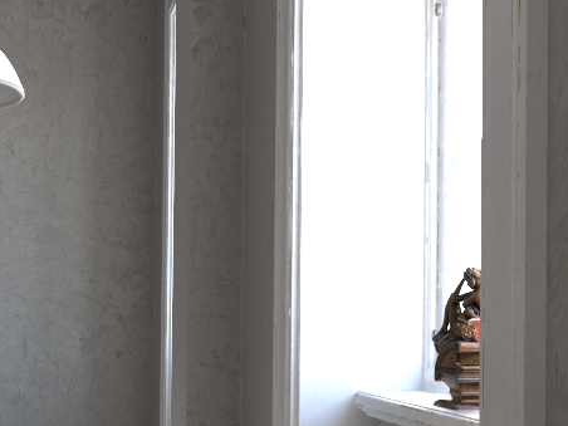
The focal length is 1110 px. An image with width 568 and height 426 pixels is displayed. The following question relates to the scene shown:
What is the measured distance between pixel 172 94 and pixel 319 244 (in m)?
3.26

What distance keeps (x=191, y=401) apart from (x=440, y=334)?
1519mm

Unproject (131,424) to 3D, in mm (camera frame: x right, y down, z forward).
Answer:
(-947, 1310, 6867)

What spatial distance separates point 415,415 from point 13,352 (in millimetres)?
4589

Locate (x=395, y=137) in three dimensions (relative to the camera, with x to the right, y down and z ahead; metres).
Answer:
(0.32, -0.22, 3.22)

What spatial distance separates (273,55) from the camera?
3599 millimetres

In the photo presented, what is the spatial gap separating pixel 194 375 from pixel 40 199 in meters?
3.22

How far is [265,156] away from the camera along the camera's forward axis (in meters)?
3.67

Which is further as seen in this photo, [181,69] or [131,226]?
[131,226]

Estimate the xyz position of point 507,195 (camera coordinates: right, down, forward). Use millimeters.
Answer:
(339, -27, 1687)

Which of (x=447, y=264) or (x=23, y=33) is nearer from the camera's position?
(x=447, y=264)

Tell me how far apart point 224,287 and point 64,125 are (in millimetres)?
3260

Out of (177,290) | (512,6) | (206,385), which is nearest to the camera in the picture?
(512,6)

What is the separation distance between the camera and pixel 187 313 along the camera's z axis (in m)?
3.96

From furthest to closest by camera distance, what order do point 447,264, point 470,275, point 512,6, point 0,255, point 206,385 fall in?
point 0,255 > point 206,385 > point 447,264 > point 470,275 > point 512,6

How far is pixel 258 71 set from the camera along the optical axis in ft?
12.6

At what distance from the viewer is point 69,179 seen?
6.92 meters

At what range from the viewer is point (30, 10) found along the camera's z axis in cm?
697

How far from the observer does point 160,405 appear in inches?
246

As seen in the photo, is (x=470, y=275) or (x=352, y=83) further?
(x=352, y=83)

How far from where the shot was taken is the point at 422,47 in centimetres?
326

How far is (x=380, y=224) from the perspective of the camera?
3.18 m

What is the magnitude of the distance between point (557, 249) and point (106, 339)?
219 inches
